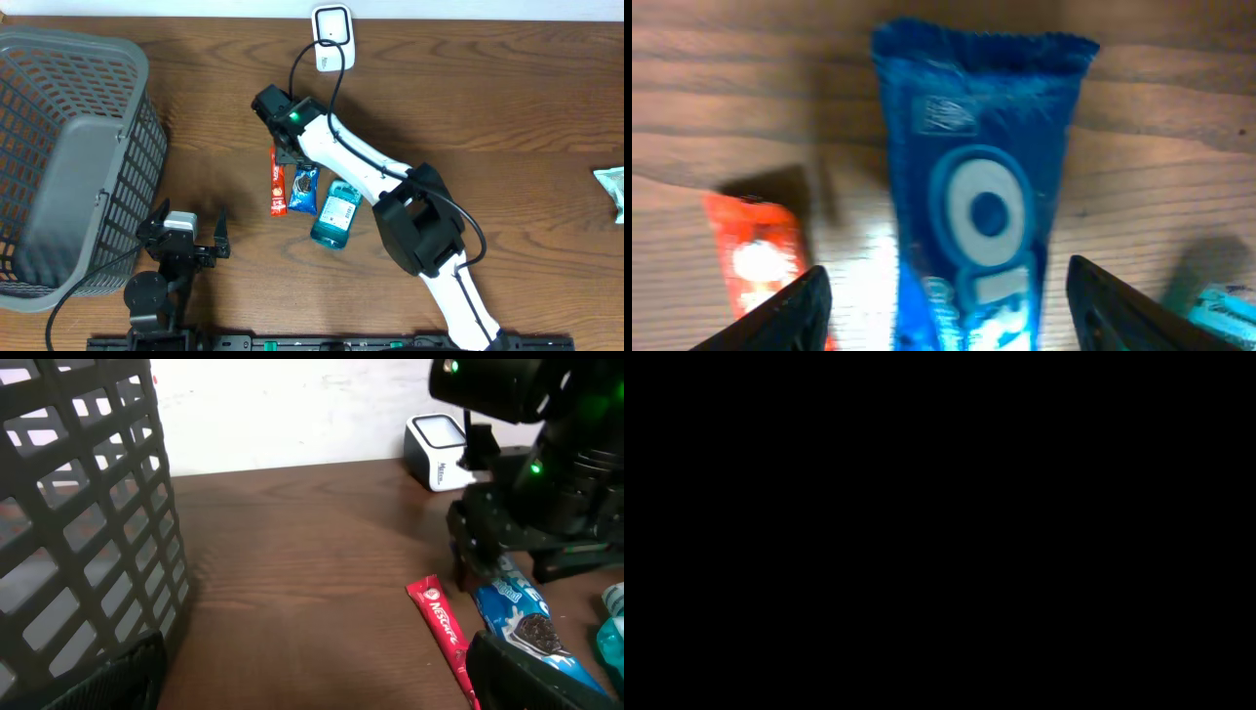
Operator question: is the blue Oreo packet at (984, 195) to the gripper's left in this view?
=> No
